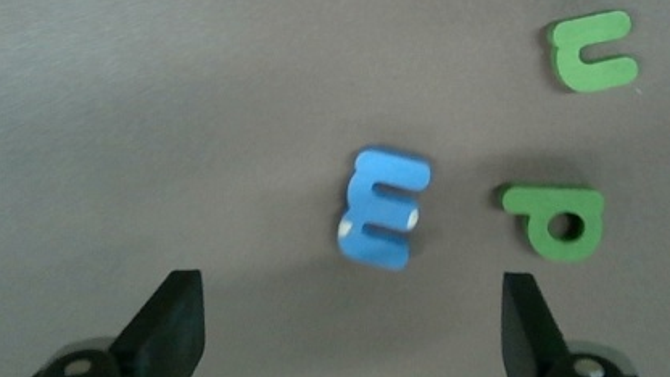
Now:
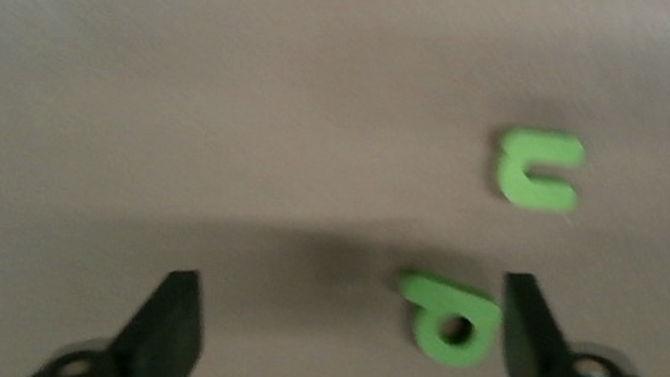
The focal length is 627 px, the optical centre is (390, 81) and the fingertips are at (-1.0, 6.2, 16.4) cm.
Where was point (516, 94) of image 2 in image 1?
out of view
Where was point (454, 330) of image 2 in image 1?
[565, 227]
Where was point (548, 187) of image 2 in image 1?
[608, 64]
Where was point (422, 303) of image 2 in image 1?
[526, 212]
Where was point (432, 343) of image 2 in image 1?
[548, 246]
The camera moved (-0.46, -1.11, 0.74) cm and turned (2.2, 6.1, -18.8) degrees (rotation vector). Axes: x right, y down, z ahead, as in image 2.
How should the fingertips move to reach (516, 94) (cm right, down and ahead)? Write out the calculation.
Match in image 1: out of view, so can't triangulate
Estimated depth ≈ 19.1 cm
Right of the camera = (x - centre x) × depth / focal length = (516 - 390) × 19.1 / 627 = 3.8 cm
Down from the camera = (y - centre y) × depth / focal length = (94 - 81) × 19.1 / 627 = 0.4 cm
Offset = (right, down, depth) - fingertips = (3.8, 0.4, 19.1) - (-1.0, 6.2, 16.4) = (4.8, -5.8, 2.7) cm
Would closing now pinch that exact spot? no
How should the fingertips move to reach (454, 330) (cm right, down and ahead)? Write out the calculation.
Match in image 1: (565, 227)
Lens distortion: small
With the camera's turn undone = (565, 227) rotated by (-2.2, -6.1, 18.8) degrees = (438, 287)
Parallax in y = 287 - 330 = -43 px
Pixels from centre = 287 - 81 = 206 px
Depth = (focal length × move down - pixels from centre × move ahead) / parallax = (627 × (-1.11) - 206 × 0.74) / (-43) = (-695.97 - 152.44) / (-43) = -848.41 / (-43) = 19.7 cm
Right of the camera = (x - centre x) × depth / focal length = (454 - 390) × 19.7 / 627 = 2.0 cm
Down from the camera = (y - centre y) × depth / focal length = (330 - 81) × 19.7 / 627 = 7.8 cm
Offset = (right, down, depth) - fingertips = (2.0, 7.8, 19.7) - (-1.0, 6.2, 16.4) = (3.0, 1.6, 3.3) cm
Would closing now pinch that exact spot? no
